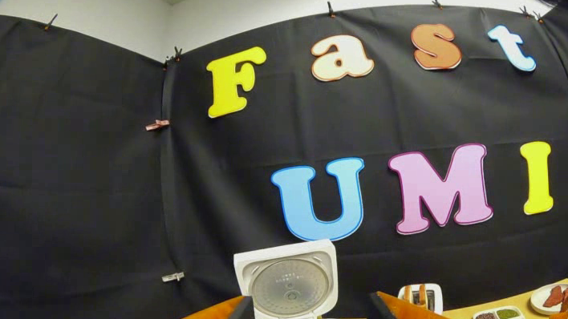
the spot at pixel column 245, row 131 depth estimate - 99.0 centimeters
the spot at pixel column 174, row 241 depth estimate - 95.7 centimeters
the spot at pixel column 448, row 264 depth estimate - 67.7 centimeters
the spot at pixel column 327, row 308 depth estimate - 54.2 centimeters
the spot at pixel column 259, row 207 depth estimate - 93.7 centimeters
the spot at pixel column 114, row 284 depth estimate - 65.2 centimeters
